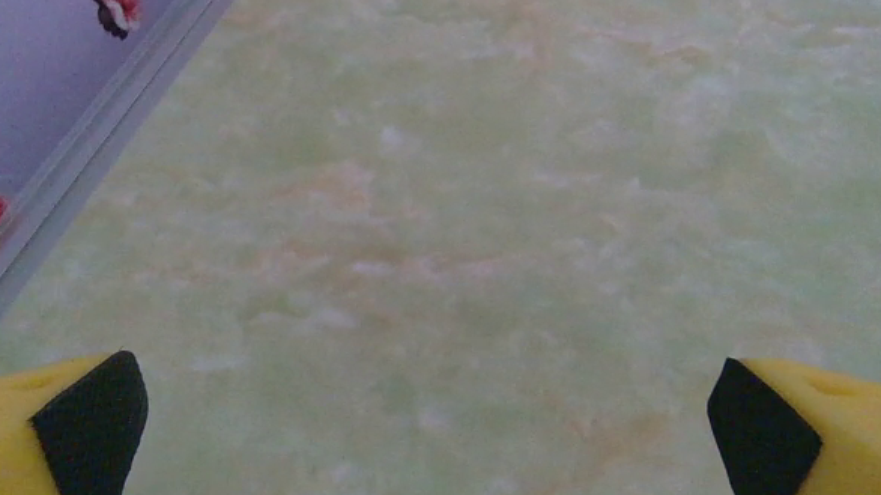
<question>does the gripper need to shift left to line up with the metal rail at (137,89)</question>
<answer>yes</answer>
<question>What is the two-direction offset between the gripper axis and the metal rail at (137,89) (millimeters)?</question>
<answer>175mm to the left, then 58mm down</answer>
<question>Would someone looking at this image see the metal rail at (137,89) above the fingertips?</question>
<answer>yes</answer>
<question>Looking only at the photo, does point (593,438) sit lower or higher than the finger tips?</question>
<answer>lower</answer>
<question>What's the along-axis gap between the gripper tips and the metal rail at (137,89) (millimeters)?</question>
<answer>254mm</answer>
